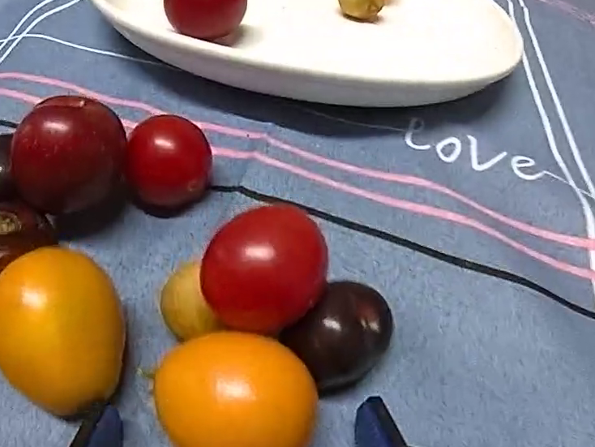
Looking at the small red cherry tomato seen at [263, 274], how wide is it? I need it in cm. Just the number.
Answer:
3.0
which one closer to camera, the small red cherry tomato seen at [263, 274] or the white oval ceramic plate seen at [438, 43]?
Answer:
small red cherry tomato
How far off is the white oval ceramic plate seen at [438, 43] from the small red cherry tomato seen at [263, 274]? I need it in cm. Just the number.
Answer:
23.6
